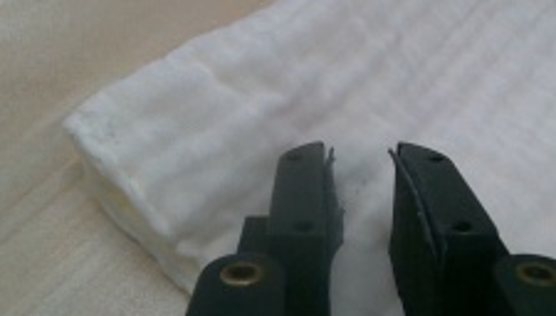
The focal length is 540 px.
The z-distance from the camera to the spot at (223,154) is 10 cm.
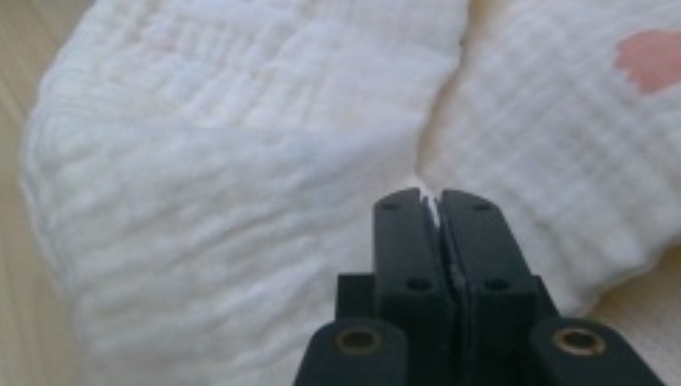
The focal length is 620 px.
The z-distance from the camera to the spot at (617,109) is 10 cm.
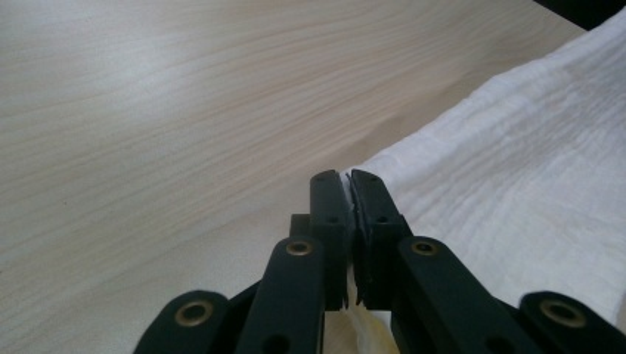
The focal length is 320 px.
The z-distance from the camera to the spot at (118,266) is 12 cm.
